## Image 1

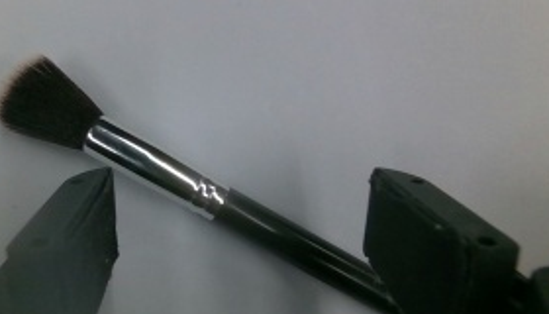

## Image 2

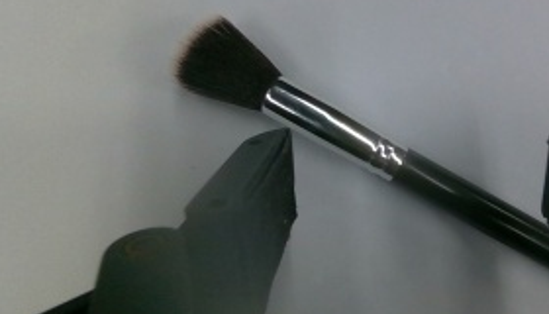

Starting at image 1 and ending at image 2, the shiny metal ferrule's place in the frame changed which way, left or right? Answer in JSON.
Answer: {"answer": "right"}
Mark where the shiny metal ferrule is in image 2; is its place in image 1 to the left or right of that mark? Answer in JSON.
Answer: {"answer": "left"}
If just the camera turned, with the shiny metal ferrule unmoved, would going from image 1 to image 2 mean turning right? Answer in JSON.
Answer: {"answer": "no"}
